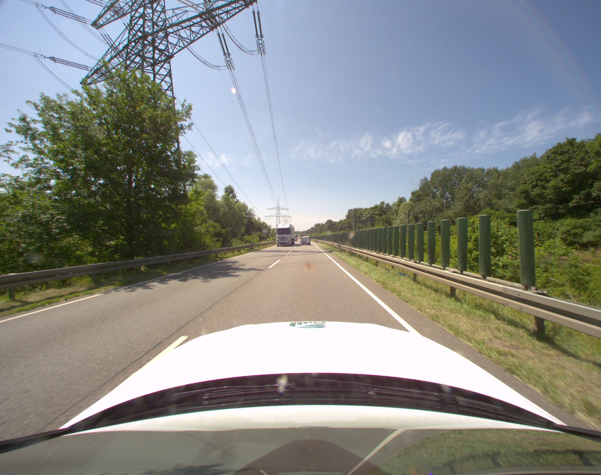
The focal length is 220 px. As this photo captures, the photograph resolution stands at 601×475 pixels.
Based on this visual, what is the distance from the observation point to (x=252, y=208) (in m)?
75.6

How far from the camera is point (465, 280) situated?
4.36 m

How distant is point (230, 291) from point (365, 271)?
5451 millimetres

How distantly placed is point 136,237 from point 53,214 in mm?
3589

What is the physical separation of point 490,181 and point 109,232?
75.6 metres

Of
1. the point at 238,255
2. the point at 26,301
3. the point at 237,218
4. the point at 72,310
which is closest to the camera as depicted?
the point at 72,310

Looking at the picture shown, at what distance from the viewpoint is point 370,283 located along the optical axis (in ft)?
23.9

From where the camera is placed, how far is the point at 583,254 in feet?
23.7

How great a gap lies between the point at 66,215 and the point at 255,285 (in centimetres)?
855

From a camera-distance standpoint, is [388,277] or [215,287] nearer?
[215,287]

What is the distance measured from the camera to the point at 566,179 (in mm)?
28570

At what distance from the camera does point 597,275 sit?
201 inches

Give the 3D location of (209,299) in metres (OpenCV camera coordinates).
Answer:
(-2.38, 1.55, 5.62)

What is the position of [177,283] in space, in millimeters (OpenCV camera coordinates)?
(-4316, 1595, 7644)

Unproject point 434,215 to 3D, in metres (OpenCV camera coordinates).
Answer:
(36.53, -5.82, 63.16)

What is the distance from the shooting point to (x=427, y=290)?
6034 mm

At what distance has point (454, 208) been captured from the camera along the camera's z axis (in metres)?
60.9

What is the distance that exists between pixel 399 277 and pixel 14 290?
10455 millimetres

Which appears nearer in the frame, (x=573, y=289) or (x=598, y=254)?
(x=573, y=289)

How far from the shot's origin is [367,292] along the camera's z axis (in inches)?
238

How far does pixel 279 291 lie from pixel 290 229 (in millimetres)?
34205

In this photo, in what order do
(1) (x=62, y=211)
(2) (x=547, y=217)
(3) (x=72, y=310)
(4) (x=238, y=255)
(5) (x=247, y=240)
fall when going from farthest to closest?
(5) (x=247, y=240), (2) (x=547, y=217), (4) (x=238, y=255), (1) (x=62, y=211), (3) (x=72, y=310)

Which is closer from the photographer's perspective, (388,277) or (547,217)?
(388,277)
